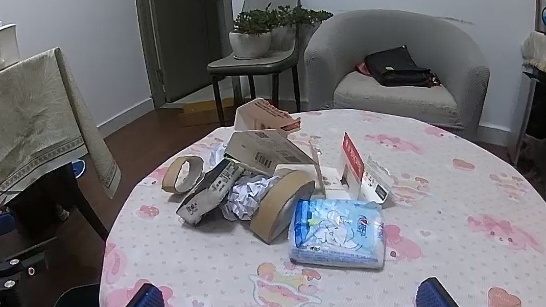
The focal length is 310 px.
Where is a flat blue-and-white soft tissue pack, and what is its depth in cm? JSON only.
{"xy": [338, 234], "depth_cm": 24.0}
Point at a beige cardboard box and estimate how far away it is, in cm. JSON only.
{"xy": [266, 149], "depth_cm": 29.1}
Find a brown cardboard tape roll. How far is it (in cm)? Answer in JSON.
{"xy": [277, 208], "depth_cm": 25.6}
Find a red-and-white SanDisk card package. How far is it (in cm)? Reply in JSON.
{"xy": [353, 167], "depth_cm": 29.4}
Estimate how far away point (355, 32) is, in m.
1.346
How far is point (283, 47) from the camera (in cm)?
156.7
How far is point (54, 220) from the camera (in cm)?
115.3
